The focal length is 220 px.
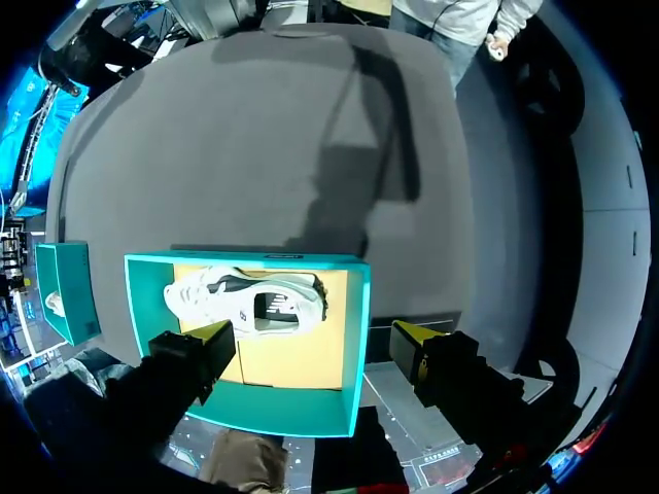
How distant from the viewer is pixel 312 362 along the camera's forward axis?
15.28 inches

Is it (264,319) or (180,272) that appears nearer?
(264,319)

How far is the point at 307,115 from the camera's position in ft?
1.218

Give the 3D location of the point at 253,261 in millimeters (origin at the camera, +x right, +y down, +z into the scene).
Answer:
(-80, 18, 245)

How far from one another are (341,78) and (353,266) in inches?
15.82

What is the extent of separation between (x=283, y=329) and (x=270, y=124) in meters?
0.369

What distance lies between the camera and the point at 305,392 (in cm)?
37.7

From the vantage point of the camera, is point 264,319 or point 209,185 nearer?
point 264,319

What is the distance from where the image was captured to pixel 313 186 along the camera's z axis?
379mm

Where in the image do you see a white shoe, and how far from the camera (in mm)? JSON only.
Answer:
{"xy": [247, 303], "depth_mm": 278}

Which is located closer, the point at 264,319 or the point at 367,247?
the point at 264,319

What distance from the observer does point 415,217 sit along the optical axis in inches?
15.14

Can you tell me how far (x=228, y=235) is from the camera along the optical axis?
379mm

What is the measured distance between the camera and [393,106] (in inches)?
14.67

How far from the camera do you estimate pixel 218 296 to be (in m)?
0.291

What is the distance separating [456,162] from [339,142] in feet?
0.849

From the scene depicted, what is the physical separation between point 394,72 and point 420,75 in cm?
7.1

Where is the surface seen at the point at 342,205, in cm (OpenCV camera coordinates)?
(3.5, -7.3, 38.1)
